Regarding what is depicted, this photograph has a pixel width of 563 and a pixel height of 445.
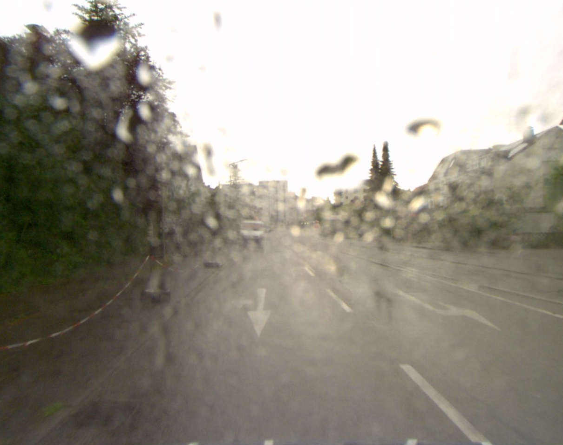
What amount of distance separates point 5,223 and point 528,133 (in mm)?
48697

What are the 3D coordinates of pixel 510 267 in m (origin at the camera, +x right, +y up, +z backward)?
(8.43, -1.68, -15.91)

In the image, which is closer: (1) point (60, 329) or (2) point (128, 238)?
(1) point (60, 329)

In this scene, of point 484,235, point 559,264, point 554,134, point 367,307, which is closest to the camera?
point 367,307

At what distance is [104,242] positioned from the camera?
15.1 metres

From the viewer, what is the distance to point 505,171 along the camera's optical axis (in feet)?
140

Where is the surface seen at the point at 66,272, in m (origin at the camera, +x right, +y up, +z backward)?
(-6.85, -1.60, -13.26)

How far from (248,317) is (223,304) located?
1.61m

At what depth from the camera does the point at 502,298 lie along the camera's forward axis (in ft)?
31.6

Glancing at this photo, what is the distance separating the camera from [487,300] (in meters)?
9.26

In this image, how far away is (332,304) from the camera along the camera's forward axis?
9.12 m

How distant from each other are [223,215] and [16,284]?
69.3 ft

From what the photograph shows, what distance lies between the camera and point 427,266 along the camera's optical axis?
1709 cm

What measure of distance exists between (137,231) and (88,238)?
4311 millimetres

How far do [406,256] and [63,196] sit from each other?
1716cm

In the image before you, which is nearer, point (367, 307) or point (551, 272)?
point (367, 307)

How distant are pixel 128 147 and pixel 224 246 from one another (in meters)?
18.4

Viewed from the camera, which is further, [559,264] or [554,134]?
[554,134]

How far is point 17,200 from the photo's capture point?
9556mm

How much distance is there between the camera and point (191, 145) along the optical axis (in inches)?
1875

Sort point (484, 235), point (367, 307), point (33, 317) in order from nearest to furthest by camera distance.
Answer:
1. point (33, 317)
2. point (367, 307)
3. point (484, 235)

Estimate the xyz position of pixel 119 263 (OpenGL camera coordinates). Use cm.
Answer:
(-675, -168, -1735)

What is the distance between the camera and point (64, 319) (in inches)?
307
